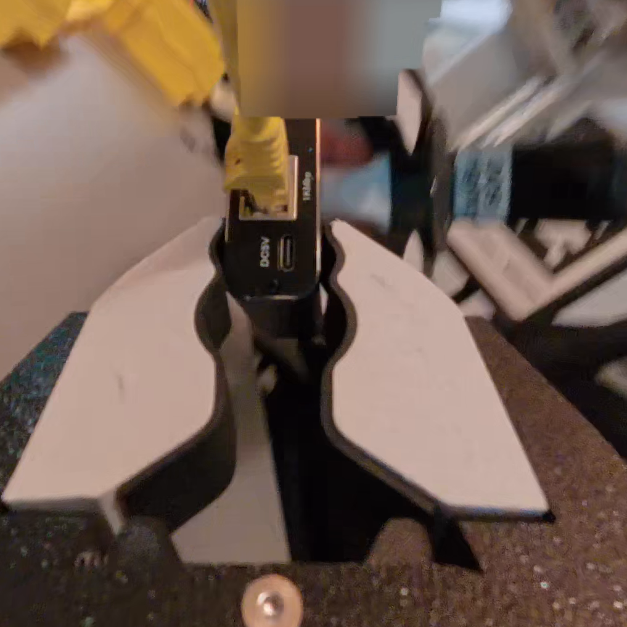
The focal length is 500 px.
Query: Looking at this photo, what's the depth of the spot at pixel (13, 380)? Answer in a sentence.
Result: It's 7.7cm away.
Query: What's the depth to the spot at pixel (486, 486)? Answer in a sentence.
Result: It's about 6.9cm away.
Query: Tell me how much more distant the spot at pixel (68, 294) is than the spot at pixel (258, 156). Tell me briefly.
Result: 14.0cm more distance.
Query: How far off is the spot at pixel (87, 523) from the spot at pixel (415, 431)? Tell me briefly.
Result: Straight line: 4.5cm.
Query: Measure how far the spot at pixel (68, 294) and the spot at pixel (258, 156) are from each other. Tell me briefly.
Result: Somewhere around 18.0cm.
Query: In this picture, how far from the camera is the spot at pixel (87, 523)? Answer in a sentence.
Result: I'd estimate 6.2cm.
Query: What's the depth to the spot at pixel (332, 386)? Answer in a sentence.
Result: Its depth is about 8.0cm.
